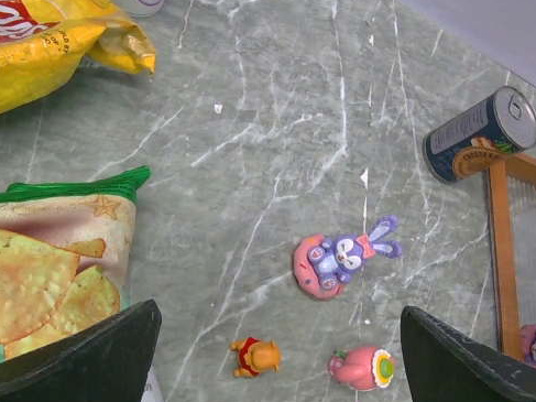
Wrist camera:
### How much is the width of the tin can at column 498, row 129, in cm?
The real-world width of the tin can at column 498, row 129 is close to 6.4 centimetres.

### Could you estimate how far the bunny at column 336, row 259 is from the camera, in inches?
From the lens, the bunny at column 336, row 259 is about 15.8 inches away.

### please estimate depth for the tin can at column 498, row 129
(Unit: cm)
Looking through the camera, the tin can at column 498, row 129 is about 45.1 centimetres away.

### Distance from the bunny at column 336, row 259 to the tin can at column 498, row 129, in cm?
The real-world distance between the tin can at column 498, row 129 and the bunny at column 336, row 259 is approximately 22.9 centimetres.

